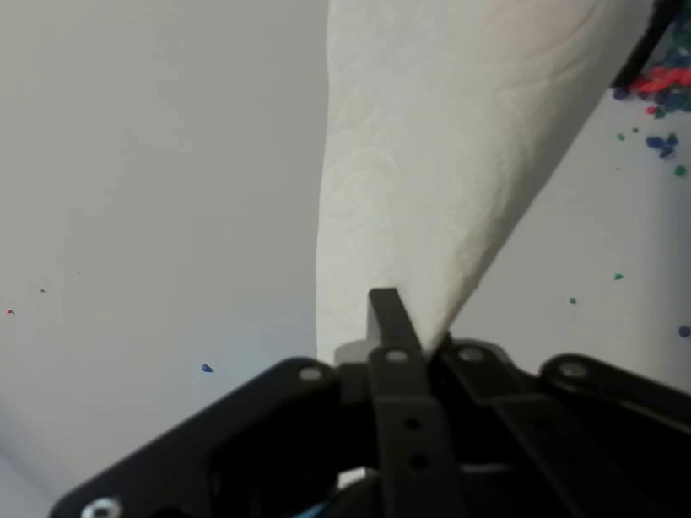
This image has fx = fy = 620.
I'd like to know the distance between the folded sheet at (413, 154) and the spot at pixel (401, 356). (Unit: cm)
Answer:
approximately 6 centimetres
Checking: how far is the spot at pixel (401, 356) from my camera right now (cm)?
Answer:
approximately 13 centimetres
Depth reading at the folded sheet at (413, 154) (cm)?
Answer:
approximately 16 centimetres
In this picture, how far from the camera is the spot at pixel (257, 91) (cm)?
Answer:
approximately 34 centimetres
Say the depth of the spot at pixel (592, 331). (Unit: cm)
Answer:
approximately 38 centimetres
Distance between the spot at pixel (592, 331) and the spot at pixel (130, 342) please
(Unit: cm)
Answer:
approximately 36 centimetres
